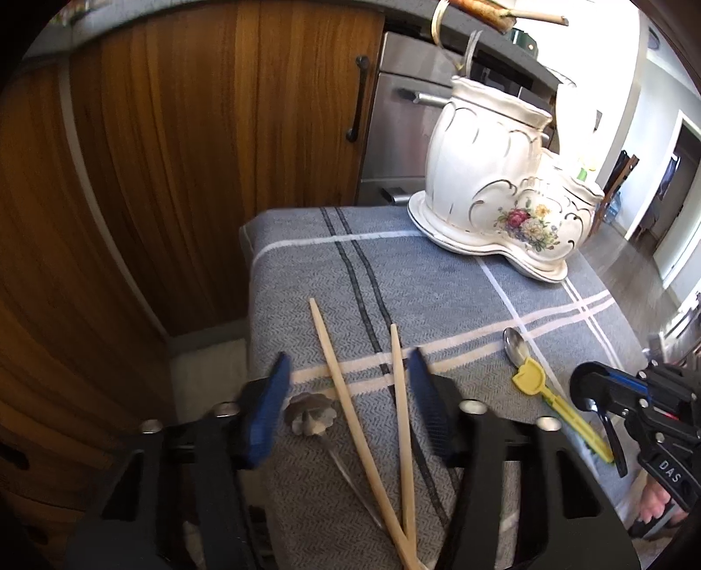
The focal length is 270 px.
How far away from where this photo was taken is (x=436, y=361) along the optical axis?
16.5cm

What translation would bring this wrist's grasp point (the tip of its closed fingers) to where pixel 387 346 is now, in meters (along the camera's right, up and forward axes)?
(0.023, -0.001, 0.037)

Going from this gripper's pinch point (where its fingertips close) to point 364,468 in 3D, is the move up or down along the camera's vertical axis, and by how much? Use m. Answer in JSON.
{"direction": "down", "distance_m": 0.056}

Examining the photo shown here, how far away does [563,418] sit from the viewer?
0.14 meters

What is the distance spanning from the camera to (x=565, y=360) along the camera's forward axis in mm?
172

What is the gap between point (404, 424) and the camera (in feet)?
0.44

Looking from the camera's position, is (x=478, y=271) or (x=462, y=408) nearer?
(x=462, y=408)

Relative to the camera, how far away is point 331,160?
420 millimetres

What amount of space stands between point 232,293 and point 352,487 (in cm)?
51.7

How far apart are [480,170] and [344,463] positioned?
0.660 feet

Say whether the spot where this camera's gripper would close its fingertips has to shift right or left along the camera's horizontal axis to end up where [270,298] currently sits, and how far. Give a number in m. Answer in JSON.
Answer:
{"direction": "left", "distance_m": 0.055}

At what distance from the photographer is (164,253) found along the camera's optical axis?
396mm

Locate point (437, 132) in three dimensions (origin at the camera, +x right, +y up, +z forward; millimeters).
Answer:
(67, 123, 178)

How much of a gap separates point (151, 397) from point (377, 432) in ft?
1.55

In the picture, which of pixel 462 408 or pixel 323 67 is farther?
pixel 323 67

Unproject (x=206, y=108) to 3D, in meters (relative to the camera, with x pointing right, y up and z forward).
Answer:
(-0.196, 0.246, 0.265)

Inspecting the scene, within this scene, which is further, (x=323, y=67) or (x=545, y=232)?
(x=323, y=67)

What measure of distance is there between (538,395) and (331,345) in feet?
0.51

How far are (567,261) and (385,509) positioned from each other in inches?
13.69

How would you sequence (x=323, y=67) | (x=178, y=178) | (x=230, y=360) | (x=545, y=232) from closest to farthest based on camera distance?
(x=545, y=232) < (x=323, y=67) < (x=178, y=178) < (x=230, y=360)

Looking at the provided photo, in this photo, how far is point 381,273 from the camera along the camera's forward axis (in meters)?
0.21

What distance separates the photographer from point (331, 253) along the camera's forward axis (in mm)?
218

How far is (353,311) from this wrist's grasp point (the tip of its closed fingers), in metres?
0.06

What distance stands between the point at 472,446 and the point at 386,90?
0.47 metres

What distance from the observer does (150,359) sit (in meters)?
0.42

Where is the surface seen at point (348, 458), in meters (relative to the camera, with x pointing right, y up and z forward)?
(-0.001, -0.086, 0.119)

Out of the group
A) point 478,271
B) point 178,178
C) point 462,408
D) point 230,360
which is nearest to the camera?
point 462,408
